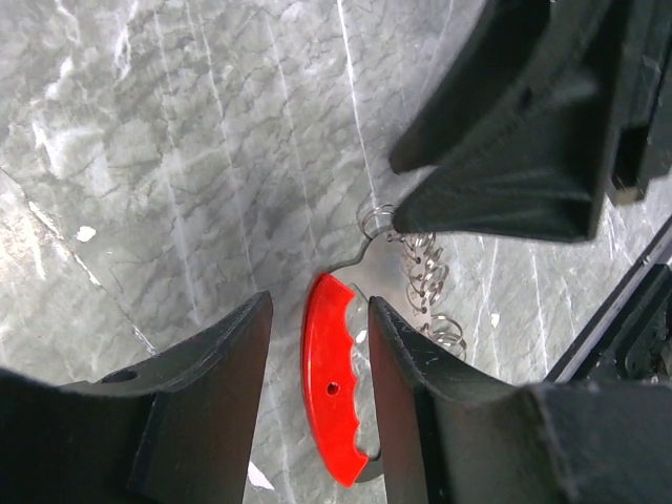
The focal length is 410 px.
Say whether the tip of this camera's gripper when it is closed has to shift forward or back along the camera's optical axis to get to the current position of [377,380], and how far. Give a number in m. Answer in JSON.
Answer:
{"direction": "back", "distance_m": 0.033}

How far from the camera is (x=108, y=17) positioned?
0.547ft

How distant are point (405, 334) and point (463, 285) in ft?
0.57

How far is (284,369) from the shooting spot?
20.8 cm

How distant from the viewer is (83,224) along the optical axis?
0.17 metres

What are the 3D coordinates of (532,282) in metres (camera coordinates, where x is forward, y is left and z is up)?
(0.297, -0.144, -0.021)

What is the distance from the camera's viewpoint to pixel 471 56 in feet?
0.57

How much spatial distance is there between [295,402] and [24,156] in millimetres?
161

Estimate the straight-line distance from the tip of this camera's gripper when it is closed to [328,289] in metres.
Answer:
0.07

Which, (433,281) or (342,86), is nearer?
(342,86)

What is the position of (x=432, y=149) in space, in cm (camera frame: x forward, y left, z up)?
(20.7, -4.9, 5.3)

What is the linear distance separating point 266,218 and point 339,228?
0.04m

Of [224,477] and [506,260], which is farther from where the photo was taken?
[506,260]

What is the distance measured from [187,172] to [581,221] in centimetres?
16.4

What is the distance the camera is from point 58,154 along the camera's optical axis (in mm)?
160

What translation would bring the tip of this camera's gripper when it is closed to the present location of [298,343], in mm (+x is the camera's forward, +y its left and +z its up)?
(62, 13, -28)

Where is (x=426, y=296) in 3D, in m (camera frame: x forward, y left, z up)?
(0.250, -0.056, -0.026)

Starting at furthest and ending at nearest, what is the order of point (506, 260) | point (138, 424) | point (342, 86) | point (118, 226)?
point (506, 260)
point (342, 86)
point (118, 226)
point (138, 424)

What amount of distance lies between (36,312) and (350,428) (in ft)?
0.52

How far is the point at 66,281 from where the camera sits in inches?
6.42

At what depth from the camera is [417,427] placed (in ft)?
0.20

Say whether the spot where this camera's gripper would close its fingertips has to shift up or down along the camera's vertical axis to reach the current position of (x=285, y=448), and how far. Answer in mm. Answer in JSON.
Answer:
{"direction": "down", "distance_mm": 82}

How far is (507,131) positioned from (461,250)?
0.435 feet

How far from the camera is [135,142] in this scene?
173mm

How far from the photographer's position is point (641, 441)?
0.099ft

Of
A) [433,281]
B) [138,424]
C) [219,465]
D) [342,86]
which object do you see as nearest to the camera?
[138,424]
